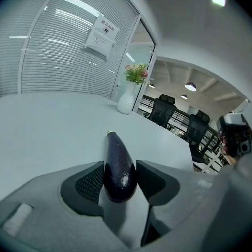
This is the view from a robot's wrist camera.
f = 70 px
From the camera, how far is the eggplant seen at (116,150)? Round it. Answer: 12 cm
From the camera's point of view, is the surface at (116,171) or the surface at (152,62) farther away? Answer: The surface at (152,62)
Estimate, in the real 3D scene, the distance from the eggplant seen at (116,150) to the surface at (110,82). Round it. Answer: 111 cm
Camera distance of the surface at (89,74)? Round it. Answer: 68 cm
